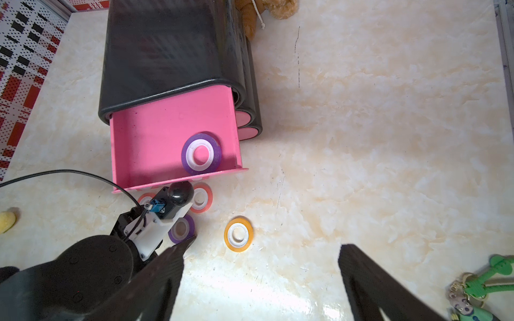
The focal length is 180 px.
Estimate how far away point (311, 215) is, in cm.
32.2
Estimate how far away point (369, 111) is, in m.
0.346
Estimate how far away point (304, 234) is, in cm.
31.6
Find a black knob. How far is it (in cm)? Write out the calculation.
Pixel: (181, 192)
Edge pixels: (168, 195), (193, 192)
Size in pixels = sqrt((193 - 168)^2 + (195 - 192)^2) = 25 px
True size ≈ 2.9 cm
Distance = focal length * true size / size in pixels = 180 * 2.9 / 25 = 20.9 cm
